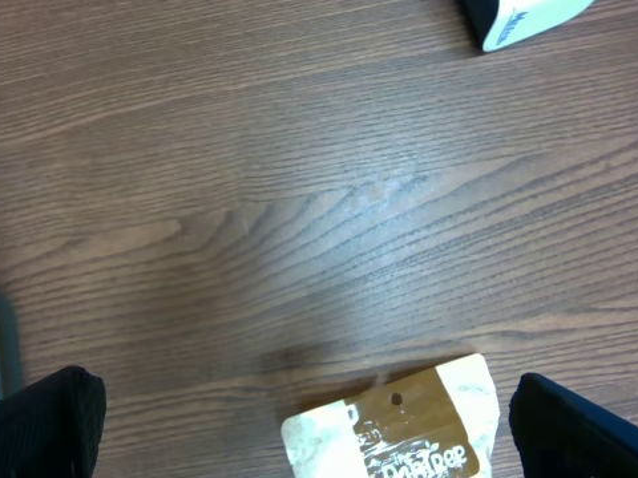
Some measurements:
The depth at the spot at pixel (156,202) is 31.7 cm.
The range from the camera to the spot at pixel (566,187) is 33.1 cm.
From the viewpoint of this photo, the spot at pixel (469,76) is 33.1 cm away.
The range from the camera to the spot at pixel (453,202) is 32.7 cm.
Relative to the camera, the spot at pixel (383,440) sits at a depth of 26.9 cm.
